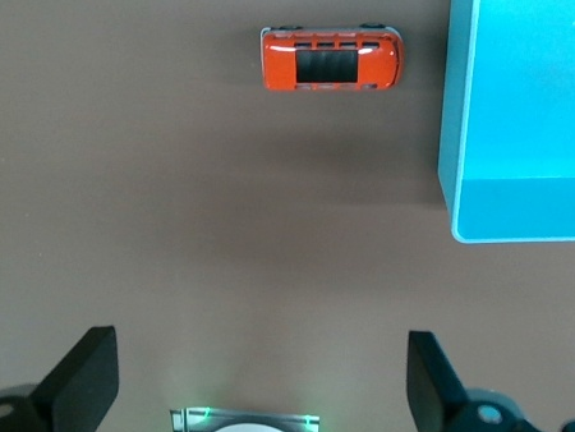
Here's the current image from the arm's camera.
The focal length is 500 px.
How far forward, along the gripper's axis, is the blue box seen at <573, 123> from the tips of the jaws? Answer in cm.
Roughly 31.6 cm.

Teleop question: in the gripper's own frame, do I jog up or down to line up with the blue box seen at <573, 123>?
Up.

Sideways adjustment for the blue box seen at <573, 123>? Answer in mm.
Right by 277 mm.

